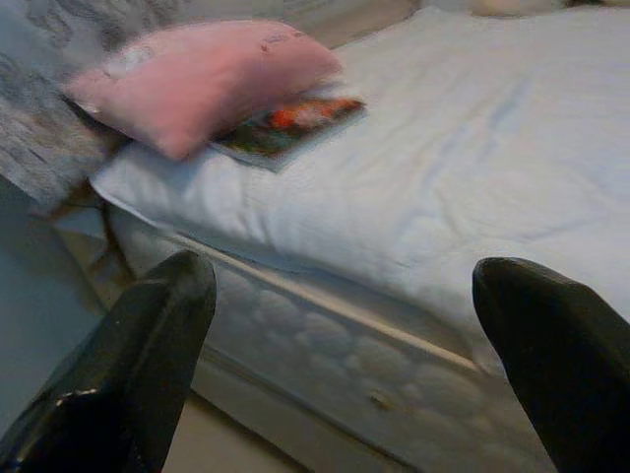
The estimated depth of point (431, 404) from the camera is 36.5 centimetres.
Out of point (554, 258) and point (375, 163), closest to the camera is point (554, 258).
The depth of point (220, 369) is 68.4 centimetres.
